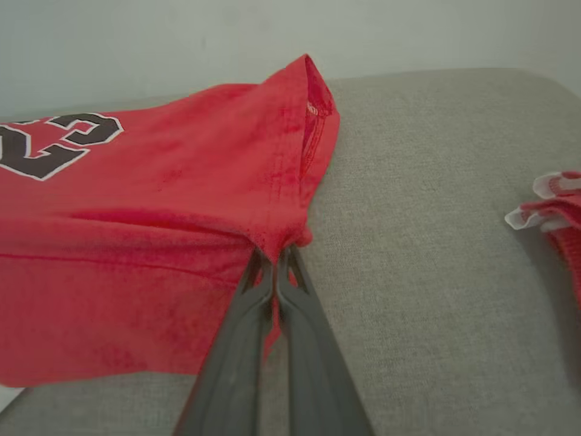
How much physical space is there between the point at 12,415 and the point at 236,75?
0.458 metres

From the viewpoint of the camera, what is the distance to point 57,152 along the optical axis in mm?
198

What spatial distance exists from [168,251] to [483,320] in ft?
0.547

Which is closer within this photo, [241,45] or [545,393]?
[545,393]

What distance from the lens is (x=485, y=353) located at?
144 mm

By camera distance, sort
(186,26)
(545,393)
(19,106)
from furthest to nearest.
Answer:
(19,106) > (186,26) > (545,393)

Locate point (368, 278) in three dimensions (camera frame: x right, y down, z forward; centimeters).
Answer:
(4.3, 3.3, 16.6)

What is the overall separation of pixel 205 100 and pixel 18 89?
43.0 centimetres

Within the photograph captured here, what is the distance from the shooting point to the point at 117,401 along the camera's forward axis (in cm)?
13.4

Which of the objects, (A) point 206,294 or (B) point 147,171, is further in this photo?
(B) point 147,171

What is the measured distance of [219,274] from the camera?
15.2 cm

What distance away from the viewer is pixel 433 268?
17.0 cm

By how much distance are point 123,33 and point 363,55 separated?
345 mm

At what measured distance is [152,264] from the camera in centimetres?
15.7

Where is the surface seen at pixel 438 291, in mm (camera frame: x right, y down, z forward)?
(80, 40, 162)

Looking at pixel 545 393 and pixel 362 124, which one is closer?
pixel 545 393

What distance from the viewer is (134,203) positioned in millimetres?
161

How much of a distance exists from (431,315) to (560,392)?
0.064 metres

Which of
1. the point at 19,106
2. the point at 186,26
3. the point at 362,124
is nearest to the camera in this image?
the point at 362,124

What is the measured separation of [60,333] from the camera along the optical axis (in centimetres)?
14.3

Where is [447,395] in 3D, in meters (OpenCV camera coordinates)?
(0.071, 0.080, 0.135)

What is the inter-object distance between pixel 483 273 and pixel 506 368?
49 mm

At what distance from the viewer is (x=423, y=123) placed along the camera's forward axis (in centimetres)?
25.9
